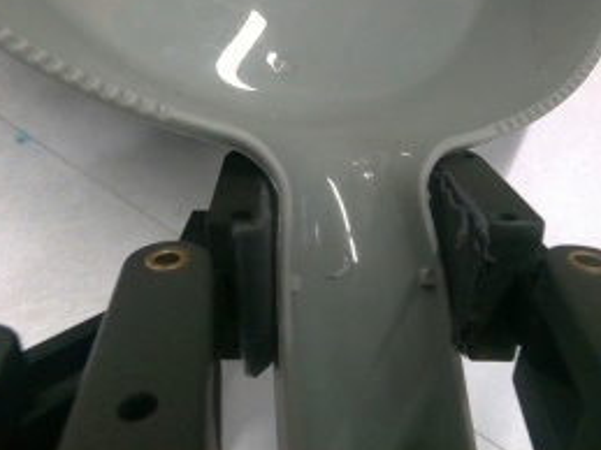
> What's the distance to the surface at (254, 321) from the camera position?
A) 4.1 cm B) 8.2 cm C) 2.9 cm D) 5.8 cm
B) 8.2 cm
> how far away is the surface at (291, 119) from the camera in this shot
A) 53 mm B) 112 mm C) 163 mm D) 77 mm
B) 112 mm
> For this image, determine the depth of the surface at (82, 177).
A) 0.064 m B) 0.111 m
B) 0.111 m
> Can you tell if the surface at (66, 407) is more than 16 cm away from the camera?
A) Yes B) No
B) No
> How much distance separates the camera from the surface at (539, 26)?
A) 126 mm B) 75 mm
A) 126 mm
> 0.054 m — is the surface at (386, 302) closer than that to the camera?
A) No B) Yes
A) No
